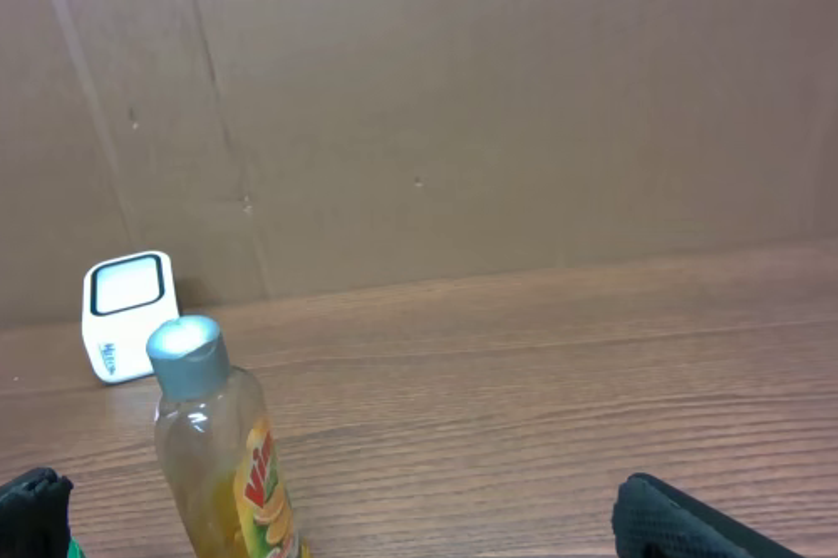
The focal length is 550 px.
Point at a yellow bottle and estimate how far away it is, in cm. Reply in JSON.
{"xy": [213, 426], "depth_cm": 22.8}
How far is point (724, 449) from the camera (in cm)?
33.5
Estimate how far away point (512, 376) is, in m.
0.44
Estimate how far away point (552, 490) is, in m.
0.33
